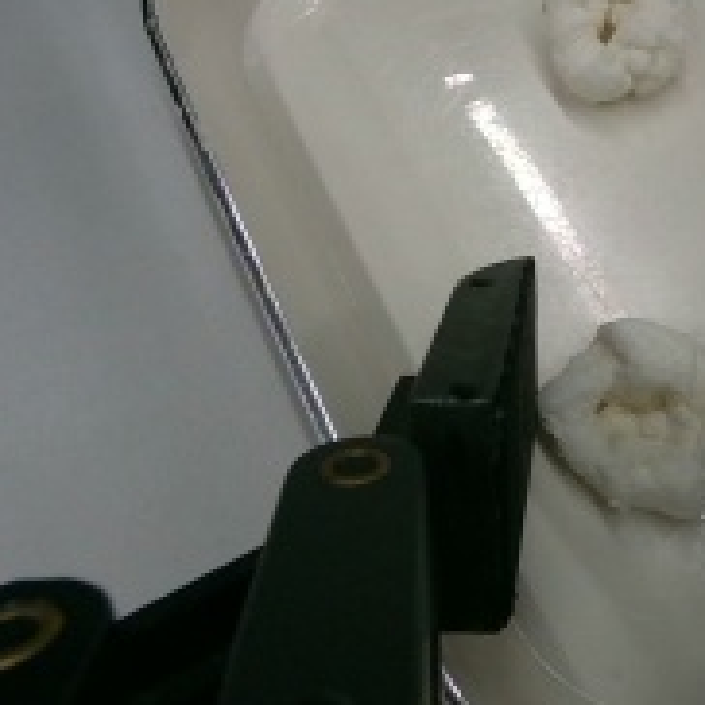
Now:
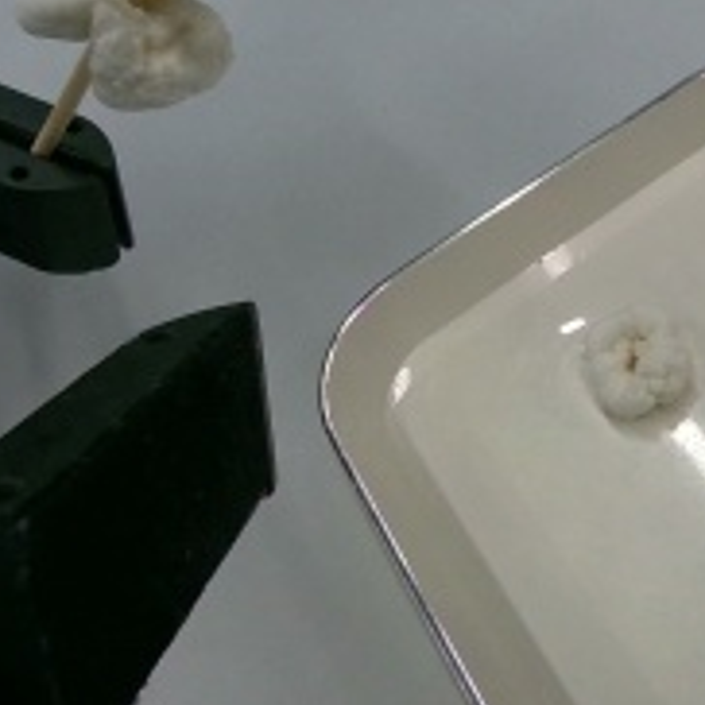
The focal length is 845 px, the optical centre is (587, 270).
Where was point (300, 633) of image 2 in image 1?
[76, 302]
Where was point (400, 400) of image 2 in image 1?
[268, 28]
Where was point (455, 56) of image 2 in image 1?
out of view
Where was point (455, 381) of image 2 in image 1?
[350, 17]
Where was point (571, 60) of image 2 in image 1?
out of view
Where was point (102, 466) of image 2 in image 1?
on the gripper
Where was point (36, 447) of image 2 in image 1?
on the gripper
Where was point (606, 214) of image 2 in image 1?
out of view
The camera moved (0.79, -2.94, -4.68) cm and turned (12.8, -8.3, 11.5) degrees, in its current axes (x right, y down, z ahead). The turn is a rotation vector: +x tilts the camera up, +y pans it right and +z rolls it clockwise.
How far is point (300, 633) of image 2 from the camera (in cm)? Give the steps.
In image 1: (76, 302)
Lens distortion: small
Without the rotation = (76, 302) rotated by (-12.8, 8.3, -11.5) degrees = (246, 574)
Parallax in y = 574 - 633 = -59 px
Pixels from centre = 574 - 270 = 304 px
Depth = (focal length · move down - pixels from centre · move ahead) / parallax = (845 · (-2.94) - 304 · (-4.68)) / (-59) = (-2484.3 - (-1422.72)) / (-59) = -1061.58 / (-59) = 18.0 cm
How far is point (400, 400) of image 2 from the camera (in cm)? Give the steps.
In image 1: (268, 28)
Lens distortion: small
Without the rotation = (268, 28) rotated by (-12.8, 8.3, -11.5) degrees = (388, 279)
Parallax in y = 279 - 400 = -121 px
Pixels from centre = 279 - 270 = 9 px
Depth = (focal length · move down - pixels from centre · move ahead) / parallax = (845 · (-2.94) - 9 · (-4.68)) / (-121) = (-2484.3 - (-42.12)) / (-121) = -2442.18 / (-121) = 20.2 cm
